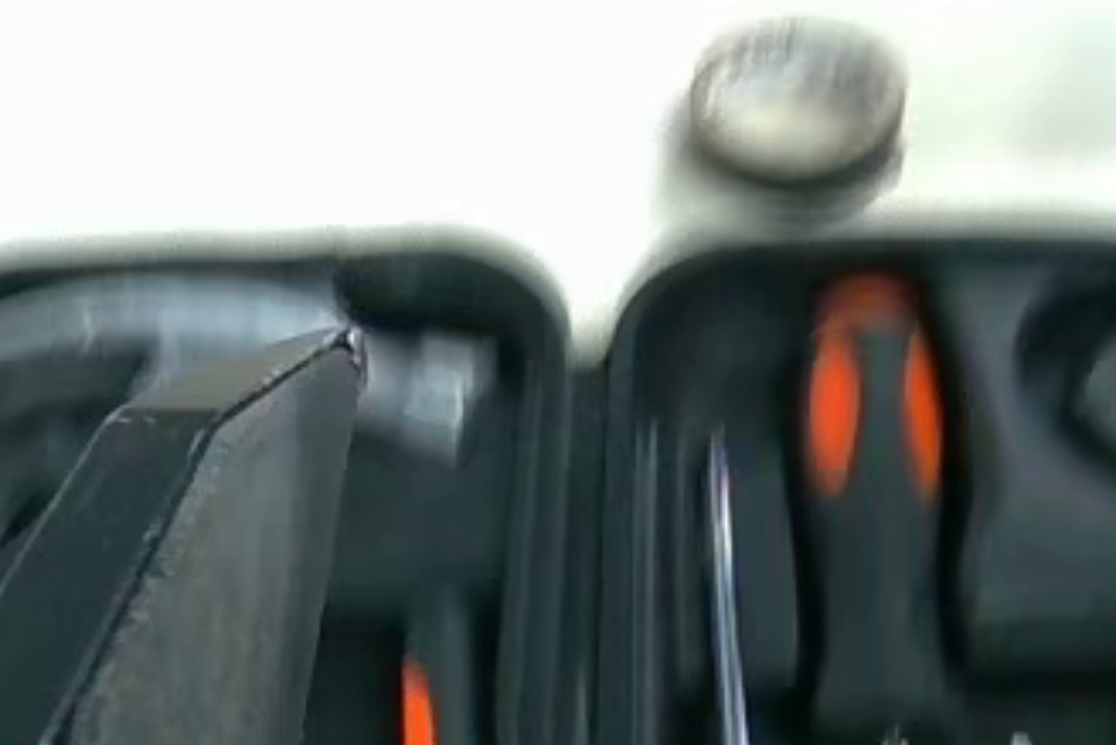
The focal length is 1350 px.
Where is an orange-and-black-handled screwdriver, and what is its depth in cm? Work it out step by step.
Position in the image: (872, 416)
Edges: (803, 510), (942, 506)
Size in the image = √((942 − 803)² + (510 − 506)²) = 139 px
Actual size ≈ 2.3 cm
Depth = focal length × actual size ÷ size in the image = 1350 × 2.3 ÷ 139 = 22.3 cm
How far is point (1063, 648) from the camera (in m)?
0.208
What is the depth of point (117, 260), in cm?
24.8
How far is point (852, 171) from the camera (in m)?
0.289
